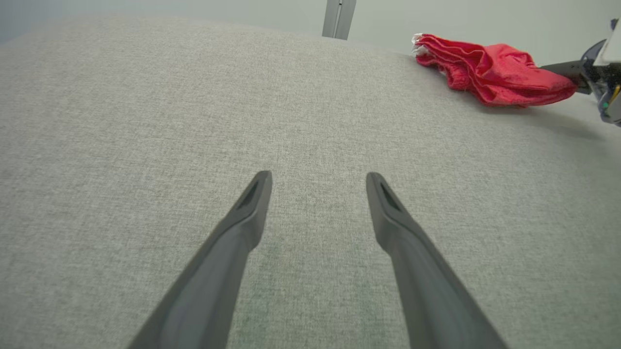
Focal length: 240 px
Quick one: depth of the spot at pixel (316, 148) (cm)?
=> 18.4 cm
How far away from the viewer does the spot at pixel (185, 41) sit (cm)?
=> 27.6 cm
Report the depth value at the spot at pixel (277, 139). Measure in cm.
=> 18.4 cm
How far does the camera sit from the spot at pixel (413, 154) (cm)?
=> 19.4 cm
Work out which of the spot at pixel (487, 229) and the spot at pixel (470, 90) is closer to the camera.
=> the spot at pixel (487, 229)
Need depth of the spot at pixel (490, 297) from the camera. Measure in cm.
=> 13.4 cm
Distance of the spot at pixel (185, 41) relative to the spot at pixel (413, 154) (cm)?
=> 28.3 cm
